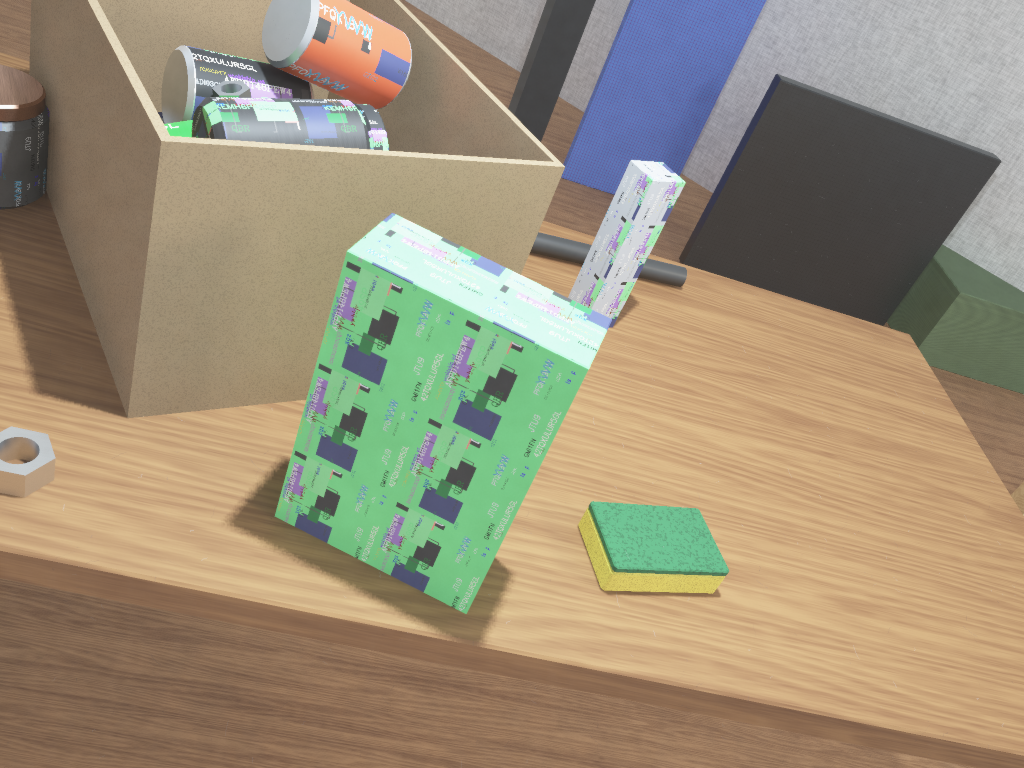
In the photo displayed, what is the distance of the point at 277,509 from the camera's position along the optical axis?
625mm

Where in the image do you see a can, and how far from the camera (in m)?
[338,49], 0.747 m

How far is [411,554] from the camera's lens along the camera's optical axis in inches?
23.90

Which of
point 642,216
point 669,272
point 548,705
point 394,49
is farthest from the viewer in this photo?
point 548,705

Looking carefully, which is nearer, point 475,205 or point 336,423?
point 336,423

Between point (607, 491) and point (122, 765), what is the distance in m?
1.023

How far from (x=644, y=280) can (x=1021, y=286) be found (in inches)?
118.12

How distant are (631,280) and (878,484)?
0.324 metres

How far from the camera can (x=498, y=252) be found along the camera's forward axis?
0.727m

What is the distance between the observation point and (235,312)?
2.090 feet

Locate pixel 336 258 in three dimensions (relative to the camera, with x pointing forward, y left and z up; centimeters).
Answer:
(64.9, 12.5, 8.9)

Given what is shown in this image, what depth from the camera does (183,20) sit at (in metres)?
0.876

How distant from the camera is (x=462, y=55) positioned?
4.372 meters

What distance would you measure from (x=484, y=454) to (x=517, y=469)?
0.022 meters

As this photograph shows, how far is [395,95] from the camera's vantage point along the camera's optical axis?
2.649 feet

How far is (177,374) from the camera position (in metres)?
0.649

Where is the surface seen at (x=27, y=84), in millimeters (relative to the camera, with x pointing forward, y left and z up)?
(767, 407, 251)

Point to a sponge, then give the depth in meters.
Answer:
(651,548), 0.692 meters

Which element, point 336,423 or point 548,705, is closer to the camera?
point 336,423
